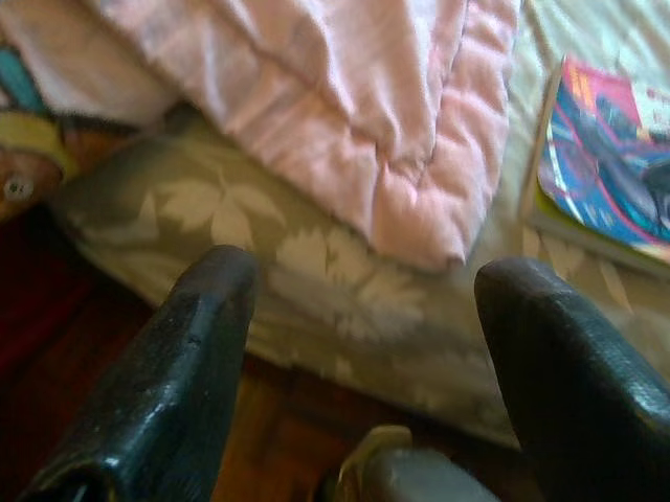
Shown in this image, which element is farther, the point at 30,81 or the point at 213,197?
the point at 213,197

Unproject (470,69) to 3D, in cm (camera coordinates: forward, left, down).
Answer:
(29.3, -9.2, -12.9)

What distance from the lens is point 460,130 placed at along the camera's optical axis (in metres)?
0.271

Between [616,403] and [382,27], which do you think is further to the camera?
[382,27]

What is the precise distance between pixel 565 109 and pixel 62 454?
335mm

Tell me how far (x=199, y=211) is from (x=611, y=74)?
0.329 meters

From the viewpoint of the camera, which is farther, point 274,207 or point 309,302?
point 309,302

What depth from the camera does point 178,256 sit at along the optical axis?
0.316 metres

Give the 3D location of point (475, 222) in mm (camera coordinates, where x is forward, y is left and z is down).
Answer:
(251, -81, -19)

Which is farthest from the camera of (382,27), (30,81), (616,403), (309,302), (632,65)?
(632,65)

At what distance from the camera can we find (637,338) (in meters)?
0.261

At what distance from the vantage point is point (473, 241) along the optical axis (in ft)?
0.822

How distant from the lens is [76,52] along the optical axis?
0.727 ft

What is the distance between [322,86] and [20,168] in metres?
0.176

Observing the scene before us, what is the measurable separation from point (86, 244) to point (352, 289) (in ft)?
0.778

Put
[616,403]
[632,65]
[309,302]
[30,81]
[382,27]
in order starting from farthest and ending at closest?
[632,65]
[309,302]
[382,27]
[30,81]
[616,403]

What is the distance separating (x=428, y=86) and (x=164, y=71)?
16.2 centimetres

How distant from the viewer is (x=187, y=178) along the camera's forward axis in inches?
10.80

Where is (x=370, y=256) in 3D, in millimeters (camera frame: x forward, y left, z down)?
(269, -19, 2)

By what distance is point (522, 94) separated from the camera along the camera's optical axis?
30.9cm

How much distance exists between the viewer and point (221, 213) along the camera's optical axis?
0.911ft

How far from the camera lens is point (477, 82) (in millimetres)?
290

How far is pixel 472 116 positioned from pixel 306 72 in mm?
111
